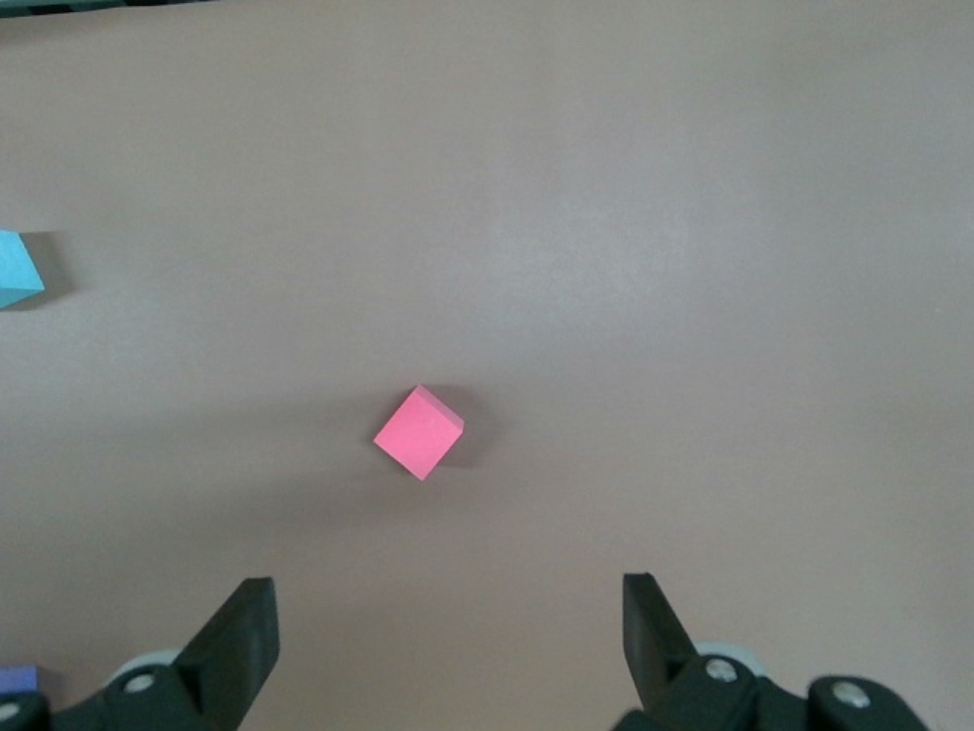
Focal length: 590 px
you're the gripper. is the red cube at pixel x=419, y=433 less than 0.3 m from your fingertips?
No

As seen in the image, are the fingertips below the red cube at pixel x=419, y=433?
Yes

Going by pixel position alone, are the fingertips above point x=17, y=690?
Yes

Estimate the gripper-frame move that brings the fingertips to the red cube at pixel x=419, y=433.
Left 0.051 m, down 0.043 m and forward 0.374 m

